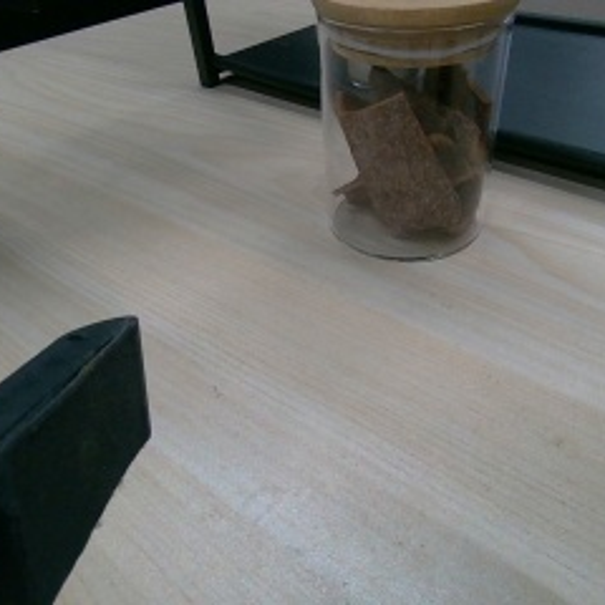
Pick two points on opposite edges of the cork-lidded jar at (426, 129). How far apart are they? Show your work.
Actual size ≈ 5.9 cm
Opposite edges: (326, 129), (495, 129)
Size in the image = 495 - 326 = 169 px
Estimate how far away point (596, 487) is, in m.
0.135
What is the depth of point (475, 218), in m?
0.211
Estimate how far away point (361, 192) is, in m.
0.199
